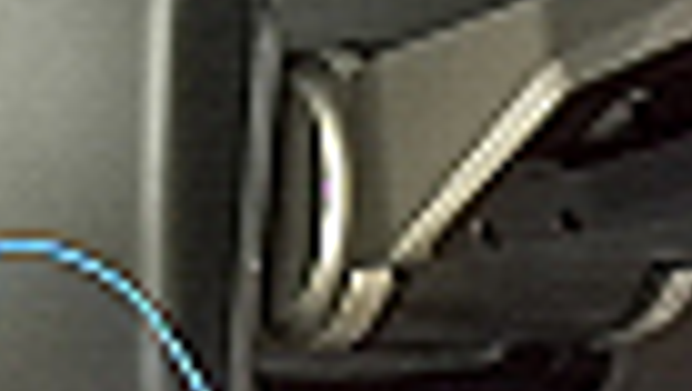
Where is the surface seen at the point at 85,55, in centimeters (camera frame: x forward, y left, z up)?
(38.1, 11.5, 6.2)

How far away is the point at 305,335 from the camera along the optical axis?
360 mm

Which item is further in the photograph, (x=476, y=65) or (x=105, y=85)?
(x=105, y=85)

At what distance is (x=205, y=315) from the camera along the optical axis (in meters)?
0.39

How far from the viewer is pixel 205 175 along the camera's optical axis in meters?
0.39

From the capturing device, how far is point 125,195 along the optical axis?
38.5cm

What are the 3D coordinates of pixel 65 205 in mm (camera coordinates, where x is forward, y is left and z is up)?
(372, 120, -4)

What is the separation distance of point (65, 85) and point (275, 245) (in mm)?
115

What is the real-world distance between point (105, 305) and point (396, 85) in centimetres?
15.8

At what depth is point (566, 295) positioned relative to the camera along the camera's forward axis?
38.8 centimetres

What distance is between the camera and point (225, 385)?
38.5 cm

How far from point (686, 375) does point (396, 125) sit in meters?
0.29

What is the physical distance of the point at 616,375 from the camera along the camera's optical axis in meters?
0.47

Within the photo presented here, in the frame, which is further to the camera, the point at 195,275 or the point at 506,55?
the point at 195,275

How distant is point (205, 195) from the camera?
38.6 cm

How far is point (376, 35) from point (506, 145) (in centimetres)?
21.5
